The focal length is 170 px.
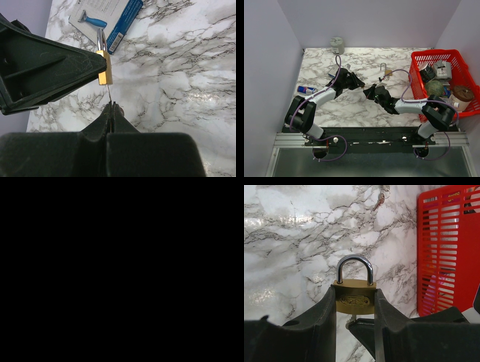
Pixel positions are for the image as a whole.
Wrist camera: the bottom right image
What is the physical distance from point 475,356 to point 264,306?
0.216m

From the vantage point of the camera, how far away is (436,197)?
0.411 metres

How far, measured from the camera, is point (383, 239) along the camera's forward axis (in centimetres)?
35.4

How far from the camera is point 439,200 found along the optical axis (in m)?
0.396

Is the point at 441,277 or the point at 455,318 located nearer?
the point at 455,318

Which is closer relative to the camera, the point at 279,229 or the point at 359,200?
the point at 279,229

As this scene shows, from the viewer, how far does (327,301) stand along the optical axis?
107 mm

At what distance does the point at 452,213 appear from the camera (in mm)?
385

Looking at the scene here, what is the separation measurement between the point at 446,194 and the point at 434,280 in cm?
22.3

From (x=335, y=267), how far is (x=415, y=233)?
11.65 inches

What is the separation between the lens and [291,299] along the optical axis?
0.220 meters

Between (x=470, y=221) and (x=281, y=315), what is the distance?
0.411 meters

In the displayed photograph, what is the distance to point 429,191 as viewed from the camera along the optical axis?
1.348 feet

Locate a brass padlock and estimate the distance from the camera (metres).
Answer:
(354, 299), 0.113 metres

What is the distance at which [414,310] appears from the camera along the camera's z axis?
537 mm

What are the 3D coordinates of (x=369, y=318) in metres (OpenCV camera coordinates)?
(0.004, 0.022, 0.082)

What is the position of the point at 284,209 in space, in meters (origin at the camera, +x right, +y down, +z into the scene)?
(-0.093, -0.076, 0.197)

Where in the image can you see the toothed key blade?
[351, 321]

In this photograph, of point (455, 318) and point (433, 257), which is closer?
point (455, 318)
